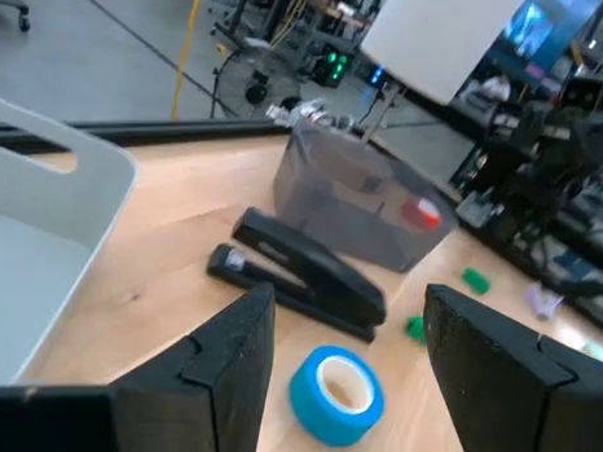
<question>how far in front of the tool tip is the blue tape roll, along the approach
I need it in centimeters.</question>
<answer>11.2</answer>
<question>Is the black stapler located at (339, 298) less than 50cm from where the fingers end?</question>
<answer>yep</answer>
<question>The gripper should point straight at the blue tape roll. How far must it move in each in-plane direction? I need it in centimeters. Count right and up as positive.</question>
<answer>(1.6, -14.6)</answer>
